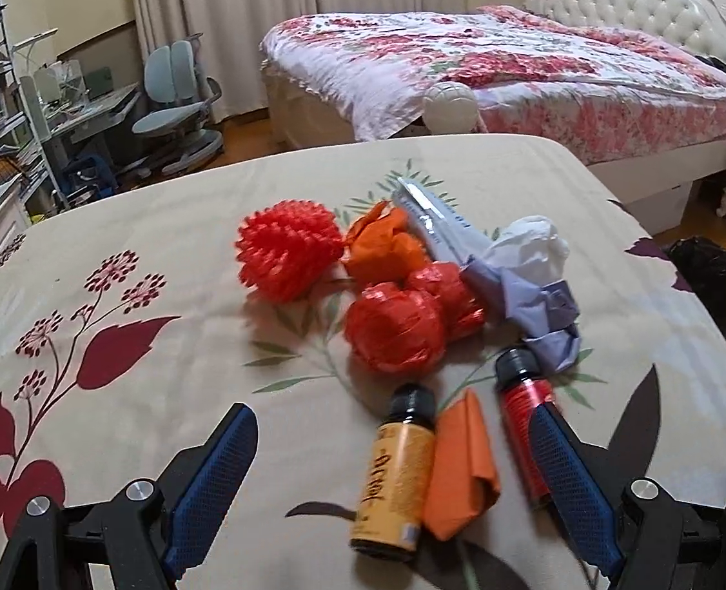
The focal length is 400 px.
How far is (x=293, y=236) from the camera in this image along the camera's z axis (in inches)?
7.64

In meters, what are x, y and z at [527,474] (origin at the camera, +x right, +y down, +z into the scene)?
(0.065, 0.073, 0.139)

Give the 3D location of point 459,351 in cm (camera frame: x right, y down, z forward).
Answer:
(4.8, 2.8, 19.3)

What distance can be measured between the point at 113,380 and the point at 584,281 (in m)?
0.297

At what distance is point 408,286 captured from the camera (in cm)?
19.0

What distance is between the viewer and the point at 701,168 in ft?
3.426

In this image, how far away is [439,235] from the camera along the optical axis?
236 millimetres

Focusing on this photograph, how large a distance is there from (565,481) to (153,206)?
1.386 feet

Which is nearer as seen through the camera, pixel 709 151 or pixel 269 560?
pixel 269 560

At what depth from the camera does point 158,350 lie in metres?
0.217

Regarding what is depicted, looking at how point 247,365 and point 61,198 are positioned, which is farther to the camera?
point 61,198

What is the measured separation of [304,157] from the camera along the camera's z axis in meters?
0.397

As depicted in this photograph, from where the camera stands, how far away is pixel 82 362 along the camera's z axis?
21.7 cm

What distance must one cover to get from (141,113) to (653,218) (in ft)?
9.552

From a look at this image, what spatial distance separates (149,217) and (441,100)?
44.5 cm

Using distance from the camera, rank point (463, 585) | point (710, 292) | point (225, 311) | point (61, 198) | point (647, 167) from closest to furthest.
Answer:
1. point (463, 585)
2. point (225, 311)
3. point (710, 292)
4. point (647, 167)
5. point (61, 198)

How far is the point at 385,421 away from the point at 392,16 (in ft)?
7.497

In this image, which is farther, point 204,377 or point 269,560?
point 204,377

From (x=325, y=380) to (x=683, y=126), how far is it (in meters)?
1.317

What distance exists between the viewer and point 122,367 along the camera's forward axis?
21.1 centimetres

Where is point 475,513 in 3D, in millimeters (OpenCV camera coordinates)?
(36, 72, 114)

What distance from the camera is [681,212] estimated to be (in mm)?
1203

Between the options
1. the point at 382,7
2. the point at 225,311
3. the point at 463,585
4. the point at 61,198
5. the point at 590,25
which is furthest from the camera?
the point at 382,7
